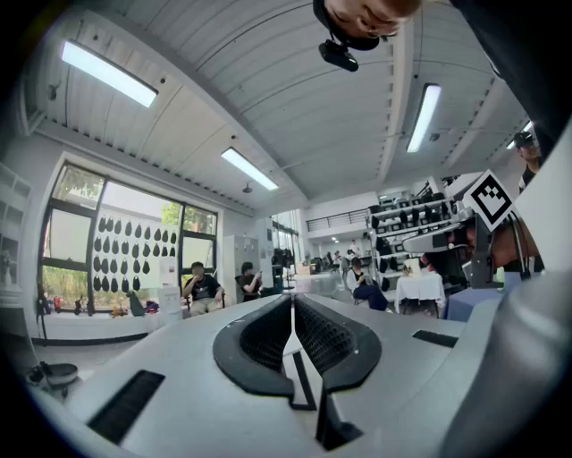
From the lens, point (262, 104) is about 123 centimetres away.
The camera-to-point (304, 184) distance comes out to 314 centimetres.
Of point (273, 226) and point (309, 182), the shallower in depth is point (309, 182).
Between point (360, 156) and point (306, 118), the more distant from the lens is point (360, 156).
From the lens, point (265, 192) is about 333 centimetres away.
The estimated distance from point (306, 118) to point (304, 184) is 171 centimetres.
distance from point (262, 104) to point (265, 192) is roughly 219 centimetres
